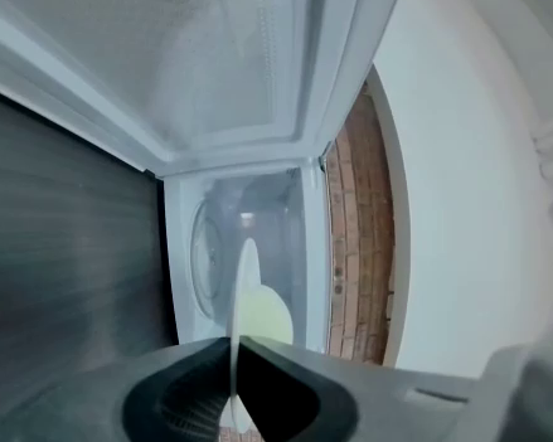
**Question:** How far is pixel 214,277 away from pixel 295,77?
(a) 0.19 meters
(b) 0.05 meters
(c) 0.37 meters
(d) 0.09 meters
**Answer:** (c) 0.37 meters

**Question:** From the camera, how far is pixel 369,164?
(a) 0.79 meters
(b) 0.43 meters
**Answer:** (a) 0.79 meters

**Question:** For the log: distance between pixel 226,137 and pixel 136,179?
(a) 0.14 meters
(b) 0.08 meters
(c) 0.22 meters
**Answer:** (a) 0.14 meters

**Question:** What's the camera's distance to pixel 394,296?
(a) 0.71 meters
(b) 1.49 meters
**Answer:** (a) 0.71 meters

